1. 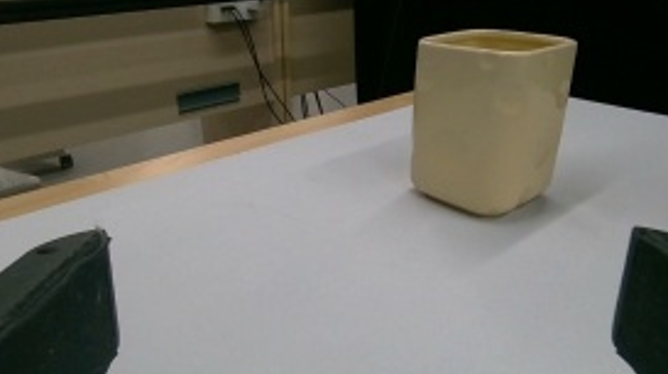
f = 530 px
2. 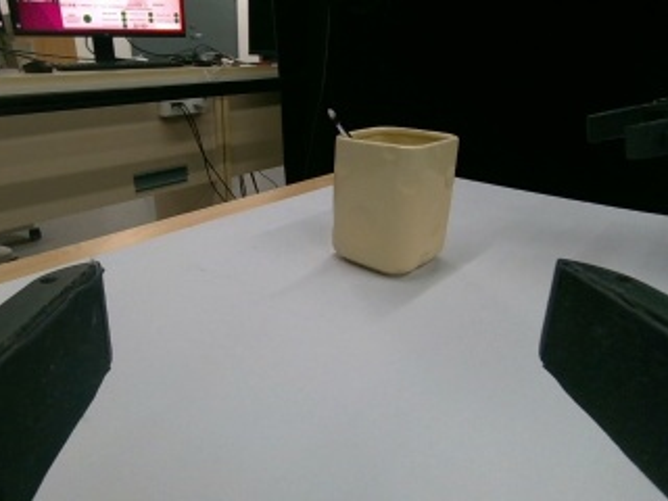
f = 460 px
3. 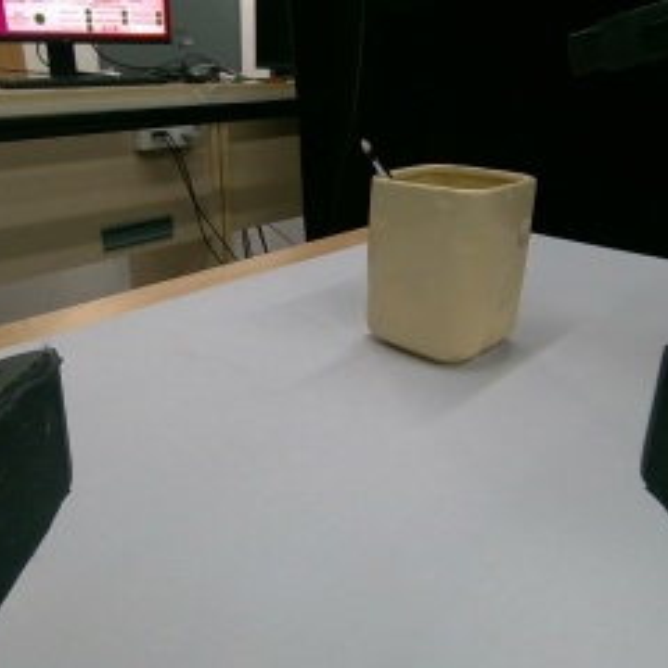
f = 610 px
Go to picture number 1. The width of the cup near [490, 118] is 9.6 centimeters.
